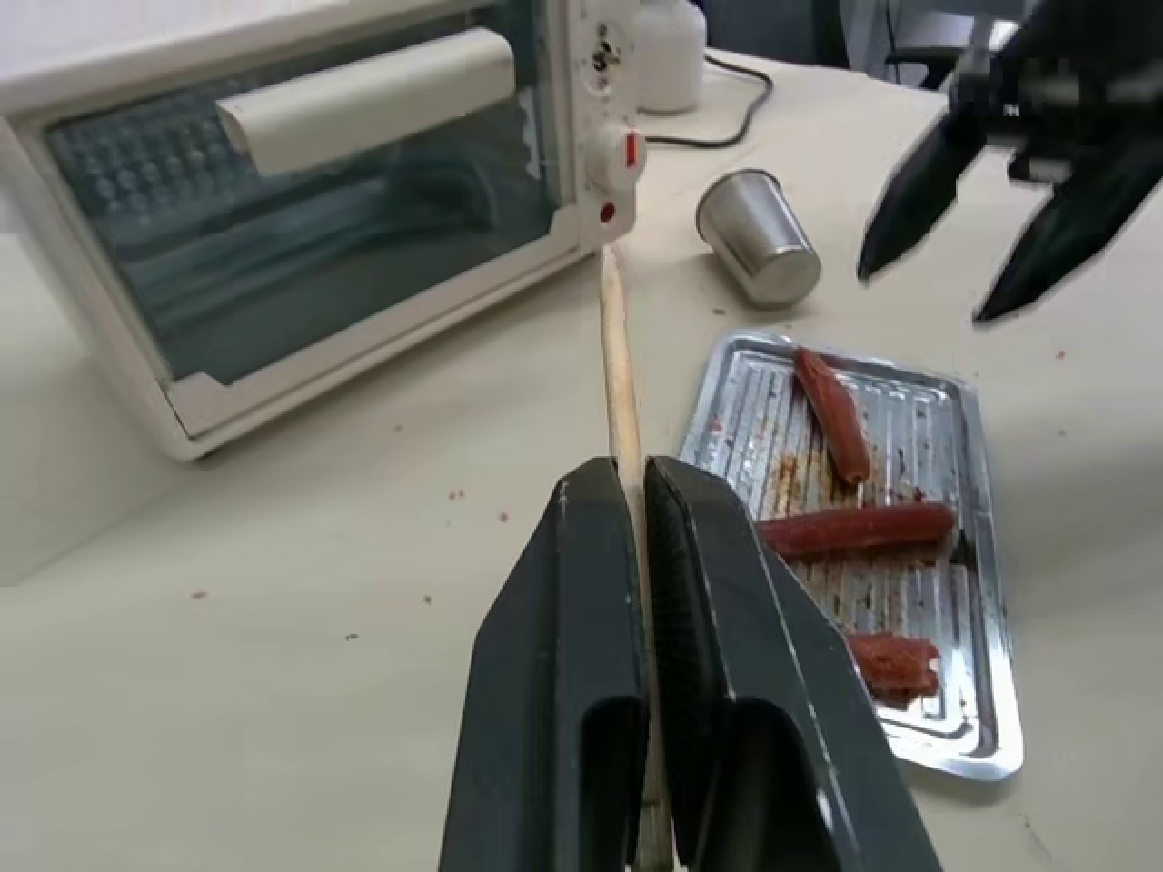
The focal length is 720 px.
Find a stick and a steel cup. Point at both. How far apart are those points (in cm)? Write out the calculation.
Stick: at (618, 355), depth: about 13.7 cm
Steel cup: at (764, 242), depth: about 42.5 cm
Difference in the image plane: about 14.8 cm
Depth difference = 42.5 - 13.7 = 28.8 cm
Distance = sqrt(difference in the image plane^2 + depth difference^2) = sqrt(14.8^2 + 28.8^2) = 32.4 cm
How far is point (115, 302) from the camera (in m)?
0.29
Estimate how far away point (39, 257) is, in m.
0.27
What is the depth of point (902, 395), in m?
0.38
